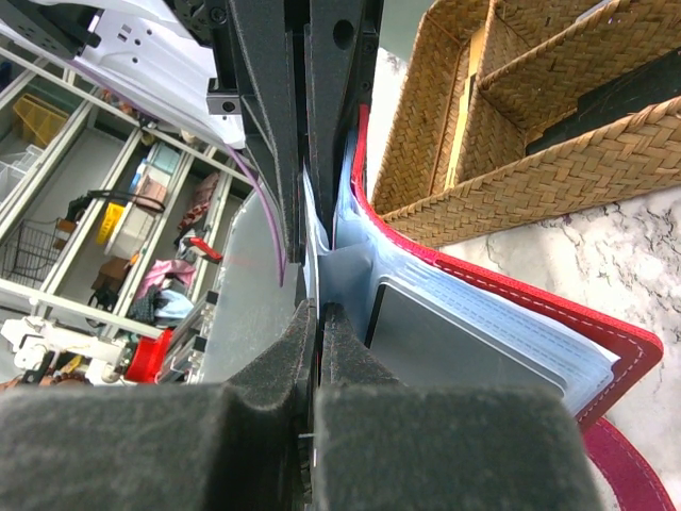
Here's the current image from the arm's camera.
* **the surface at <187, 265> depth from viewpoint:** 2.36m
* **camera range to the surface at <48, 243>:** 2.18m
* **sensor-to-surface at <77, 272> distance:** 2.20m
* **lens-to-surface at <281, 286> distance:** 0.64m
* **camera range to the surface at <513, 18>:** 0.32m
* **proximity winner the surface at <82, 224> vs the surface at <264, 374>:** the surface at <264, 374>
* **the surface at <513, 18> to the surface at <264, 374> dist:** 0.35m
